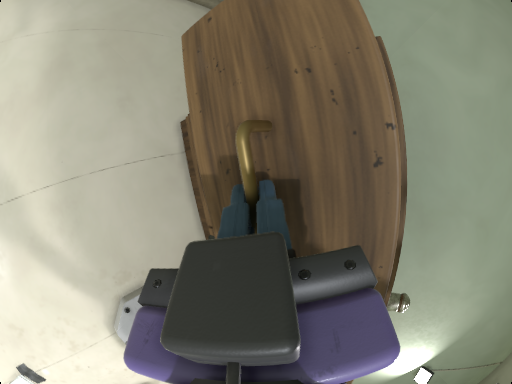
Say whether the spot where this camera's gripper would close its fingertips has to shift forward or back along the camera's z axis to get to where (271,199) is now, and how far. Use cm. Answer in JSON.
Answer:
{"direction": "back", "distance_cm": 3.4}

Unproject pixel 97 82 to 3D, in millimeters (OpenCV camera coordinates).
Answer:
(-576, -398, 447)

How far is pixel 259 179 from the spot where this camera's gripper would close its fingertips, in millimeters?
24

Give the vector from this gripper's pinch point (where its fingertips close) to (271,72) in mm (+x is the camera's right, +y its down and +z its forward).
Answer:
(13, -103, -21)

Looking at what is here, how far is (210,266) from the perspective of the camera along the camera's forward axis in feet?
0.157

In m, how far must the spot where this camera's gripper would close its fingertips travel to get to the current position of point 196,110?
0.129

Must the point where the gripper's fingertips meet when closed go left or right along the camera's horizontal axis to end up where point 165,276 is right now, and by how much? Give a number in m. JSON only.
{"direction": "left", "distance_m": 0.039}

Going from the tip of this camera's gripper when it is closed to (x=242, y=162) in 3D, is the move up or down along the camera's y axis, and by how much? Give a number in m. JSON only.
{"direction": "up", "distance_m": 0.024}

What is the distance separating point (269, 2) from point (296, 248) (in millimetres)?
233

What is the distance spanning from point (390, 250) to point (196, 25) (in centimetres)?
31.2

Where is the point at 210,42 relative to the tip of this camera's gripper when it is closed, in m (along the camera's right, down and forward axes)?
(-0.050, -0.169, 0.005)

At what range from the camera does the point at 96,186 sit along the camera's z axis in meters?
0.493

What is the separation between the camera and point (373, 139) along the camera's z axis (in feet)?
0.357

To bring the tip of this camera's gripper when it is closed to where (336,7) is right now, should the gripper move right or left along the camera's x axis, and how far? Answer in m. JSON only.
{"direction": "right", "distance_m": 0.061}

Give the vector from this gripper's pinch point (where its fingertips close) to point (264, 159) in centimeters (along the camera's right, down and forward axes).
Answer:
(0.8, -3.2, 0.9)

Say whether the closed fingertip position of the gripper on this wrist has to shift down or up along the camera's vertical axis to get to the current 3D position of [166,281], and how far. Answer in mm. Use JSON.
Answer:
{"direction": "down", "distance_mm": 34}

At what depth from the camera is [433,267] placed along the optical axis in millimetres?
702

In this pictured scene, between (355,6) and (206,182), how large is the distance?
0.233 metres

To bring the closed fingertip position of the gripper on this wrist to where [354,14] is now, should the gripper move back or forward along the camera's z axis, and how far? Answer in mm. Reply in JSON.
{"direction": "back", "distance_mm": 76}

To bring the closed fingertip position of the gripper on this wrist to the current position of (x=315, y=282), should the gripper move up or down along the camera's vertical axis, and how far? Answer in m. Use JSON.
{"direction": "down", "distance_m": 0.028}
